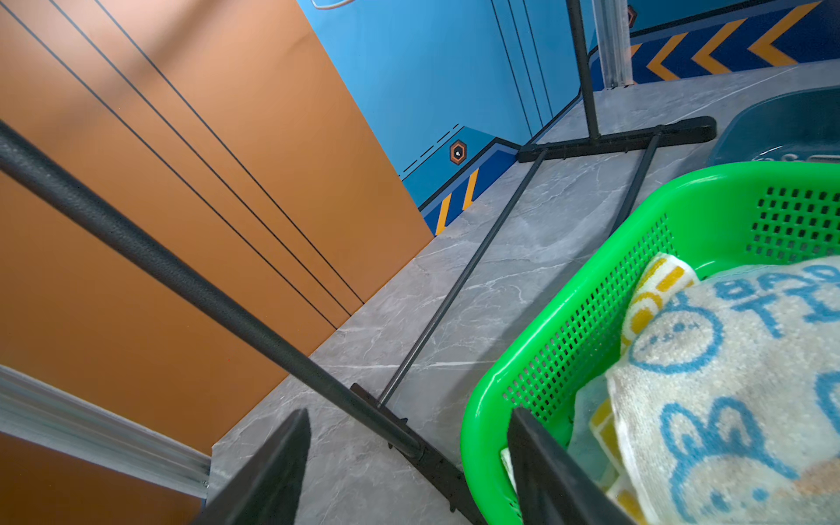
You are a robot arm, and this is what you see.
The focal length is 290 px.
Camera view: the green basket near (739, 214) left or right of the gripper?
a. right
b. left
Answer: a
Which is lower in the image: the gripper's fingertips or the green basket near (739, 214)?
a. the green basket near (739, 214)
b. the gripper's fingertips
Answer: b
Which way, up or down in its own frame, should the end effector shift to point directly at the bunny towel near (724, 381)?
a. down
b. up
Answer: a
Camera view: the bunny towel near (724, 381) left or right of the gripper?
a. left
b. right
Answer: b
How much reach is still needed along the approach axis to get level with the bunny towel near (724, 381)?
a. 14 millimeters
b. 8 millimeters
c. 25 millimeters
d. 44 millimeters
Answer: d
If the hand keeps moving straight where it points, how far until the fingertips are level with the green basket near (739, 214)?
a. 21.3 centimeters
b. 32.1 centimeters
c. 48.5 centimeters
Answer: a
